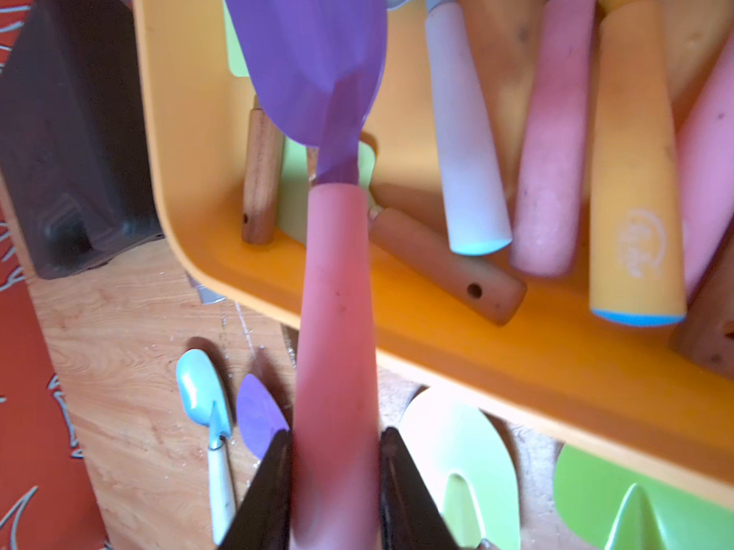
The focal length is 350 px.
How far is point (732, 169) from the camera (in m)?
0.115
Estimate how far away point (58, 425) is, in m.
0.660
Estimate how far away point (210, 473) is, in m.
0.364
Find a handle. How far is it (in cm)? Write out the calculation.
Pixel: (477, 213)
Edge pixels: (435, 132), (489, 125)
Size in pixels = sqrt((489 - 435)^2 + (132 - 125)^2) = 54 px
Actual size: about 2.2 cm
Depth = focal length * actual size / size in pixels = 350 * 2.2 / 54 = 14.3 cm
